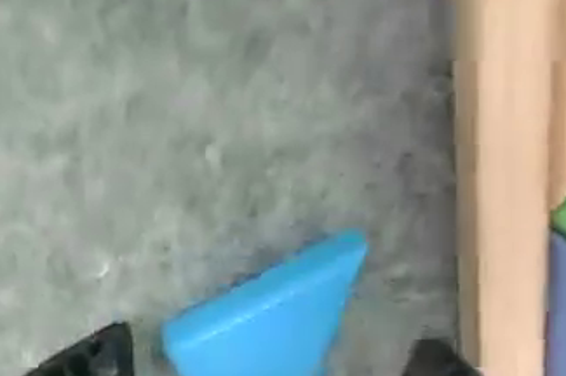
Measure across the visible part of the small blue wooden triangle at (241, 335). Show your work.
True size ≈ 2.4 cm
Endpoints: (180, 313), (322, 366)
Size in the image = √((322 − 180)² + (366 − 313)²) = 152 px
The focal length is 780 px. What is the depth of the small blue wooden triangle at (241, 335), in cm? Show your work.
Depth = focal length × true size / size in the image = 780 × 2.4 / 152 = 12.3 cm
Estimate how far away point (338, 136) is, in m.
0.114
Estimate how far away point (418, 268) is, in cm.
12.4
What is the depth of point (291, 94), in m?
0.111
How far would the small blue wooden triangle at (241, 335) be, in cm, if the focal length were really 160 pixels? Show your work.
Depth = focal length × true size / size in the image = 160 × 2.4 / 152 = 2.5 cm
